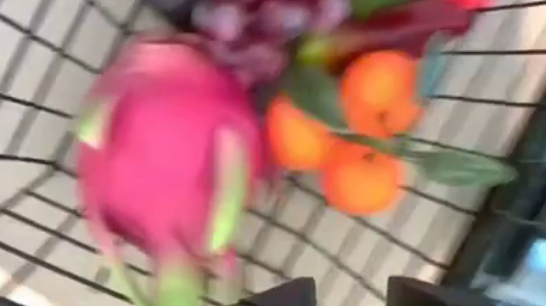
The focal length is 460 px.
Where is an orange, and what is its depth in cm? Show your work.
Pixel: (379, 80)
Endpoints: (376, 52), (386, 136)
Size in the image = sqrt((386 - 376)^2 + (136 - 52)^2) = 85 px
Real size: about 4.1 cm
Distance from the camera = focal length * real size / size in the image = 460 * 4.1 / 85 = 22.2 cm
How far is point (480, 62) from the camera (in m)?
0.305
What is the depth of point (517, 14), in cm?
30.6
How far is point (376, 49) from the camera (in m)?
0.228
